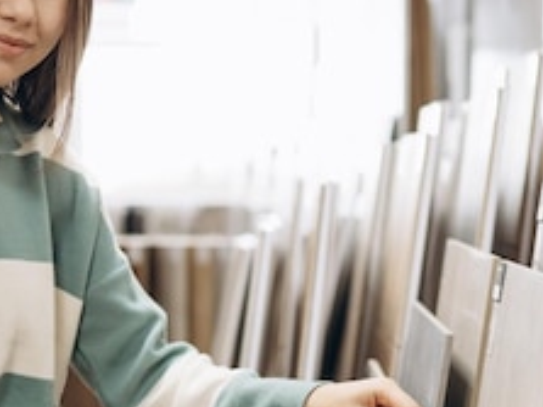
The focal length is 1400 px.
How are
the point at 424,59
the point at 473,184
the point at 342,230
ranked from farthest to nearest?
the point at 424,59
the point at 342,230
the point at 473,184

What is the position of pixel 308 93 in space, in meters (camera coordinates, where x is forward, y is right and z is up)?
(9.79, 0.25, 0.75)

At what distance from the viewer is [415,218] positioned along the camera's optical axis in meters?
2.00

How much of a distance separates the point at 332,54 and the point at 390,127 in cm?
188

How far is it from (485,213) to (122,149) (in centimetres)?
817

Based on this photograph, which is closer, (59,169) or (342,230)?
(59,169)

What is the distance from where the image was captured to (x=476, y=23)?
5.61m

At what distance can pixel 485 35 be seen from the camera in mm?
5379

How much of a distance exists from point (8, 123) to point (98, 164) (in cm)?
827

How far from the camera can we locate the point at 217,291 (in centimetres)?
344

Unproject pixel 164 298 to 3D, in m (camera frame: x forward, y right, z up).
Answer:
(3.40, -0.26, -0.23)

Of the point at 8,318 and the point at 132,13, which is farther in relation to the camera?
the point at 132,13

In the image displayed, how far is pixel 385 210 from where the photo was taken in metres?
2.60

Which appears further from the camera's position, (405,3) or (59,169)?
(405,3)

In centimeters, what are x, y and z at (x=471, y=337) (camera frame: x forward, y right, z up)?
(158, 22, -15)

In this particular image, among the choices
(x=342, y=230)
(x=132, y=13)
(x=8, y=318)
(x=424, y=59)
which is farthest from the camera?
(x=132, y=13)

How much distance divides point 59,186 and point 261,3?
8.42 meters

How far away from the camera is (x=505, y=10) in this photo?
5.07 m

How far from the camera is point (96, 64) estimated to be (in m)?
9.93

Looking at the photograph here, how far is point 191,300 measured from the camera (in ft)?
11.2

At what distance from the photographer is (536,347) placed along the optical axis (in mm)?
1283

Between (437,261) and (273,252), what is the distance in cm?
100

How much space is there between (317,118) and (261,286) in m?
3.87
